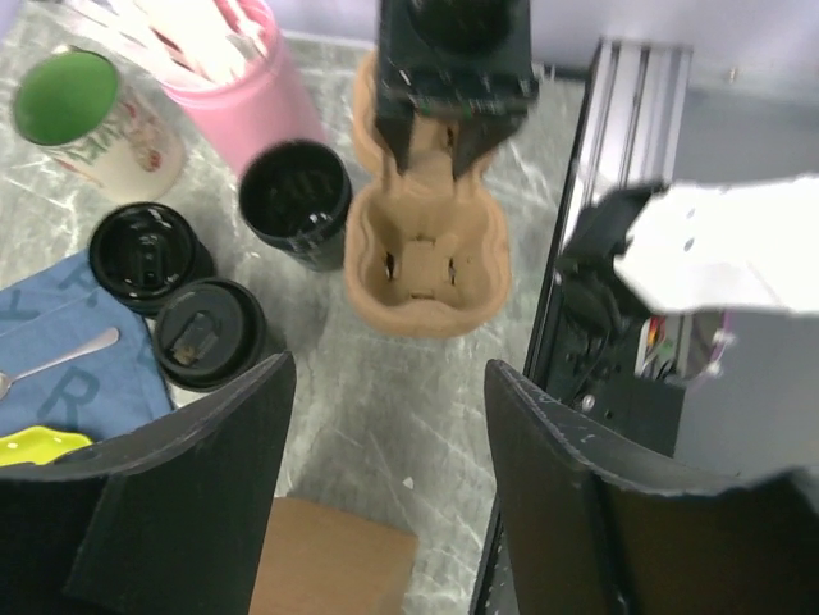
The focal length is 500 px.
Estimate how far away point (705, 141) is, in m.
0.485
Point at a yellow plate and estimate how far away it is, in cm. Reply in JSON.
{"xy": [39, 445], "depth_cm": 45.3}
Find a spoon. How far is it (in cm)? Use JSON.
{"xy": [109, 336], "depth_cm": 48.6}
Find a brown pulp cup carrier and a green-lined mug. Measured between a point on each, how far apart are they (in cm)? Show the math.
Brown pulp cup carrier: pixel (428, 274), depth ≈ 36.0 cm
Green-lined mug: pixel (74, 108), depth ≈ 48.0 cm
Gap in the image plane ≈ 37.8 cm
Depth gap = 48.0 − 36.0 = 12.0 cm
Straight-line distance = √(gap in the image plane² + depth gap²) = √(37.8² + 12.0²) = 39.7 cm
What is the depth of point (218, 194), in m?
0.524
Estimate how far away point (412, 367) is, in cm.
45.4
